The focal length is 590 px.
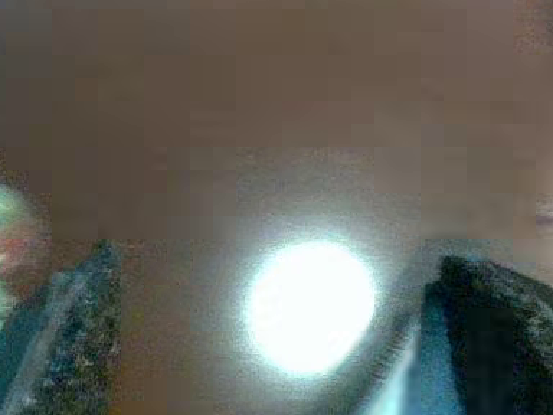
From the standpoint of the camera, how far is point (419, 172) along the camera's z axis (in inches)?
5.34

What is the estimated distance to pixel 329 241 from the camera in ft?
0.403

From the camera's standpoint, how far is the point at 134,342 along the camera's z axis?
0.343ft

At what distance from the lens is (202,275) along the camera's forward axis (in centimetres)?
11.4

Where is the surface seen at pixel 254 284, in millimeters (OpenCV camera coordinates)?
(-5, 15, 115)

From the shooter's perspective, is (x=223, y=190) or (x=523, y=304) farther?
(x=223, y=190)

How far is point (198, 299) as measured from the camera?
4.39 inches

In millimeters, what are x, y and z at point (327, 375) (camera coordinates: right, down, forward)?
(9, 31, 108)

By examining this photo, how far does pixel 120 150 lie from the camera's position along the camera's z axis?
0.125m

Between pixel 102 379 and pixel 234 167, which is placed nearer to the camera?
pixel 102 379

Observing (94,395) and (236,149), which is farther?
(236,149)

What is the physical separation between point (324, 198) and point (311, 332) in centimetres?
3.1

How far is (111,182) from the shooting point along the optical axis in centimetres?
12.1

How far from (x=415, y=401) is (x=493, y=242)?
0.132 ft

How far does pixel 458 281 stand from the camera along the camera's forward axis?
0.339 feet

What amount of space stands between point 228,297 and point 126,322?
2.0cm

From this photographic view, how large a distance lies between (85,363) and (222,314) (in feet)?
0.107

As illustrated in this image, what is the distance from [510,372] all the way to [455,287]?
0.065ft

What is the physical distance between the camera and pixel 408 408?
0.107 m

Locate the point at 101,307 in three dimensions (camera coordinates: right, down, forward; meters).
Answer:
(-0.028, 0.016, 0.091)

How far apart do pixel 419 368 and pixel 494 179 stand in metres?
0.051
